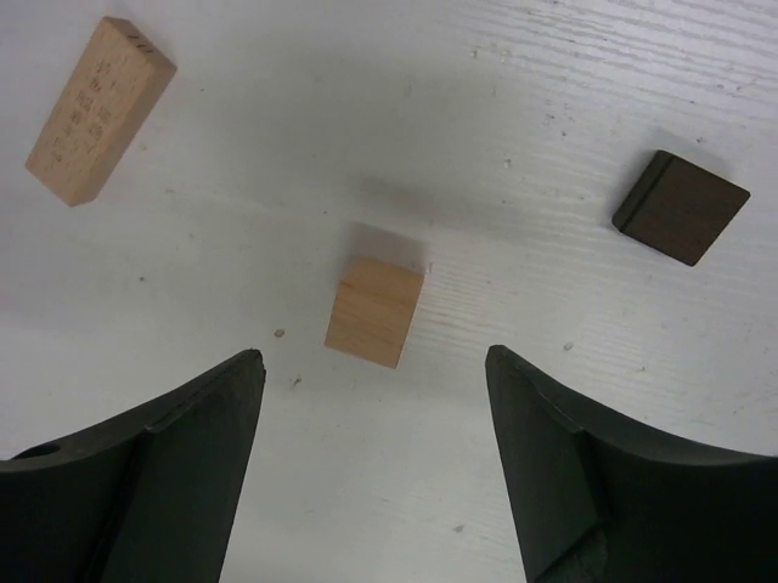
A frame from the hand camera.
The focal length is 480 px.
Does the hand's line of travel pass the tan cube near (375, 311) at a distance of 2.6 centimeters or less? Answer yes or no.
Yes.

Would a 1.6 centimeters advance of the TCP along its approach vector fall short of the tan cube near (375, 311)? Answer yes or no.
Yes.

